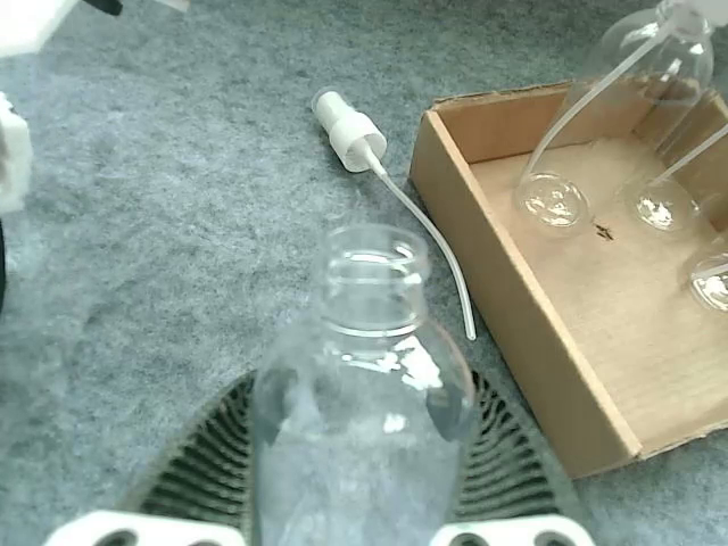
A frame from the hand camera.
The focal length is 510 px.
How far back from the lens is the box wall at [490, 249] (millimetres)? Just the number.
194
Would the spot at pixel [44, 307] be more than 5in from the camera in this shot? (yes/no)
Yes
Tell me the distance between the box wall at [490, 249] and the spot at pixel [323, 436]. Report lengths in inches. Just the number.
4.7
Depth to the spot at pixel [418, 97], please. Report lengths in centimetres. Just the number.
28.7
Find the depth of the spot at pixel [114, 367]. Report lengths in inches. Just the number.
7.3
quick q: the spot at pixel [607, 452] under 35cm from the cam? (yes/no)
Yes
